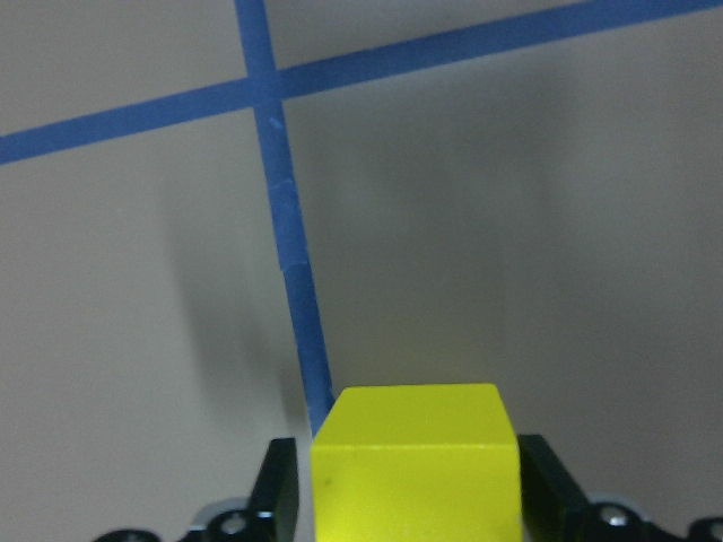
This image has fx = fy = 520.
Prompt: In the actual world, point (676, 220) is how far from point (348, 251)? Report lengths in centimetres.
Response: 10.0 centimetres

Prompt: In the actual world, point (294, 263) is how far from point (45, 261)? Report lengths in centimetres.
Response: 9.1 centimetres

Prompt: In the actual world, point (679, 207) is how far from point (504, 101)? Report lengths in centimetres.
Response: 6.2 centimetres

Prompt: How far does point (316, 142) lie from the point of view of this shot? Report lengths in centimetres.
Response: 17.0 centimetres

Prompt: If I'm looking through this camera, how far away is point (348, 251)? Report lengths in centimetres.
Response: 17.2 centimetres

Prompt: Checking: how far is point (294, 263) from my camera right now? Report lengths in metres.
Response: 0.174 metres

